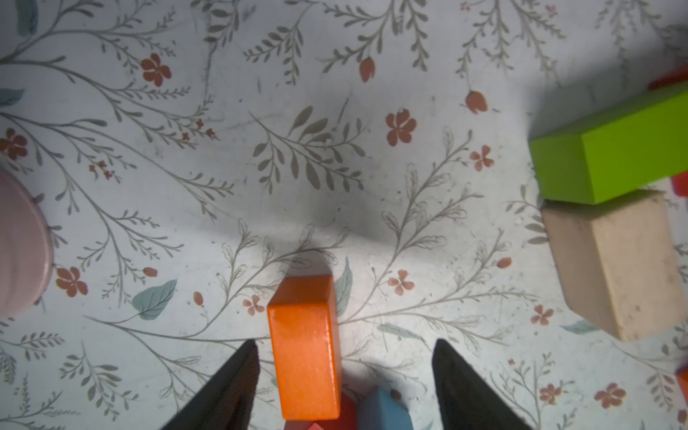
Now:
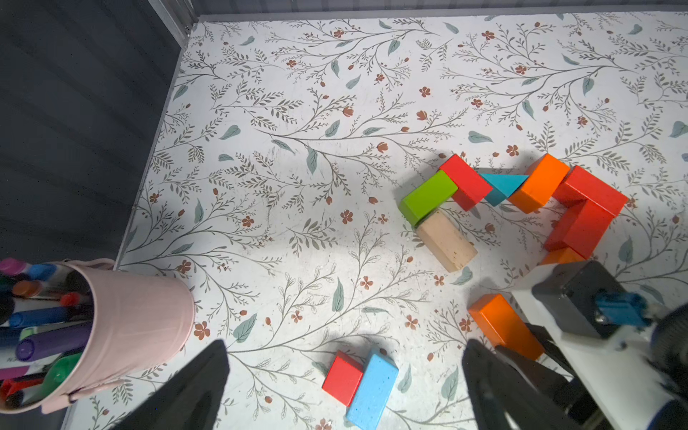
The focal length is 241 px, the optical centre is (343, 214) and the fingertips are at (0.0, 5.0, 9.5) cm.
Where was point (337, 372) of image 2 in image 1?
out of view
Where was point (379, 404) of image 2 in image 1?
out of view
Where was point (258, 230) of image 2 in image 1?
[182, 101]
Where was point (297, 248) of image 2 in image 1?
[270, 173]
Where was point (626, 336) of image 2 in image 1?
out of view
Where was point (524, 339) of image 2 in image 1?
out of view
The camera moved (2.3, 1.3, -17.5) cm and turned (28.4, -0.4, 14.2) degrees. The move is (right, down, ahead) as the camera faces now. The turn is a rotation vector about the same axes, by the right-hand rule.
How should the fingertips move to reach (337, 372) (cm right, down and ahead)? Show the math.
Match in image 1: out of view, so can't triangulate
Depth by eye ≈ 23.0 cm
Right of the camera ≈ -0.6 cm
Down from the camera ≈ 14.1 cm
Offset = (right, down, depth) - fingertips = (-0.6, 14.1, 23.0) - (0.0, 5.0, 9.5) = (-0.6, 9.1, 13.5) cm
Between the fingers? no
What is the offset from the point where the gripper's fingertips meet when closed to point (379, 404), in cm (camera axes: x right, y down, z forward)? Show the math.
Match in image 1: out of view, so can't triangulate
Depth by eye ≈ 22.0 cm
Right of the camera ≈ 3.2 cm
Down from the camera ≈ 16.3 cm
Offset = (right, down, depth) - fingertips = (3.2, 16.3, 22.0) - (0.0, 5.0, 9.5) = (3.2, 11.3, 12.5) cm
Between the fingers? no
